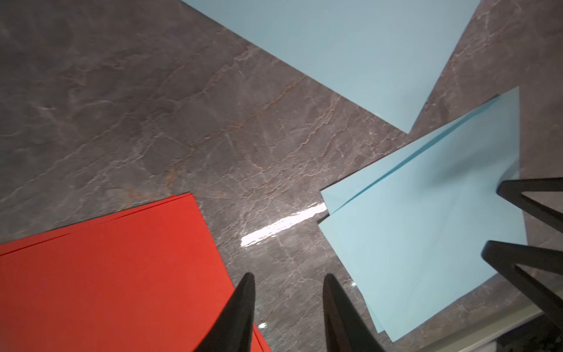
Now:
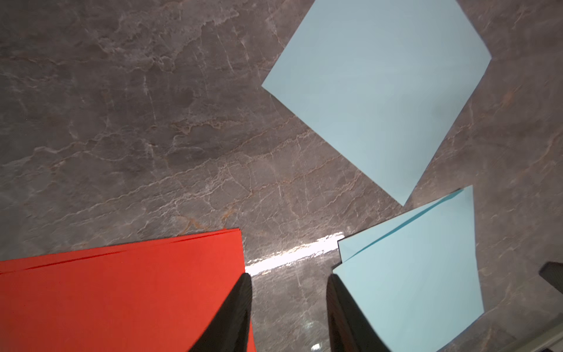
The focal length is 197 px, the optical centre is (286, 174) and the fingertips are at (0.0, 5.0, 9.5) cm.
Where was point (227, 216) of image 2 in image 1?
[171, 181]
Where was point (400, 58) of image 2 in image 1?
out of view
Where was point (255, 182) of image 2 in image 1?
[194, 134]
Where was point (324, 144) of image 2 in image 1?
[277, 63]
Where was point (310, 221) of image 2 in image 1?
[279, 172]
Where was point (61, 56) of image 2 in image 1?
out of view
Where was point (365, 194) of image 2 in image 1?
[350, 126]
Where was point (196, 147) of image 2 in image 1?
[103, 101]
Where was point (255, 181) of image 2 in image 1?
[194, 133]
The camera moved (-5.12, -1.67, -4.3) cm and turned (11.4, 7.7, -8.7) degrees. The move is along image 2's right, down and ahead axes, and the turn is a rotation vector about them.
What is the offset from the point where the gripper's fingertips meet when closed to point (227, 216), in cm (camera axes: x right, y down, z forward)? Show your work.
In image 1: (171, 181)
Lens distortion: small
Without the rotation = (171, 181) rotated by (-11.4, -7.7, 8.7) degrees = (127, 202)
Disparity in x = 127 - 227 = -100 px
Pixels from centre = 127 - 286 = -159 px
Depth = (focal length * move right - pixels from centre * move ahead) / disparity = (197 * (-5.12) - (-159) * (-4.3)) / (-100) = (-1008.64 - 683.7) / (-100) = -1692.34 / (-100) = 16.9 cm
Right of the camera ≈ -5.1 cm
Down from the camera ≈ 3.4 cm
Offset = (right, down, depth) - fingertips = (-5.1, 3.4, 16.9) - (0.0, 5.0, 9.5) = (-5.1, -1.6, 7.4) cm
Would closing now pinch that exact spot? no
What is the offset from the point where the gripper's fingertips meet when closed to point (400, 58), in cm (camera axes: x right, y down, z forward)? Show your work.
In image 1: out of view, so can't triangulate
Depth by eye ≈ 19.1 cm
Right of the camera ≈ 11.1 cm
Down from the camera ≈ -10.5 cm
Offset = (right, down, depth) - fingertips = (11.1, -10.5, 19.1) - (0.0, 5.0, 9.5) = (11.1, -15.5, 9.6) cm
Would closing now pinch that exact spot? no
